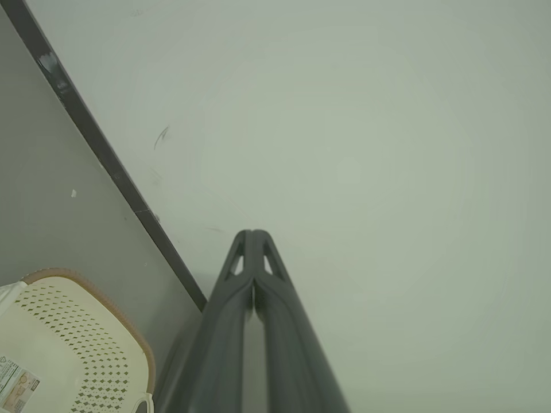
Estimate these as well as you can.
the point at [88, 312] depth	0.378 m
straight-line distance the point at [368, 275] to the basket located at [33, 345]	0.677 m
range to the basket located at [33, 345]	0.386 m
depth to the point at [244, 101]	0.492 m
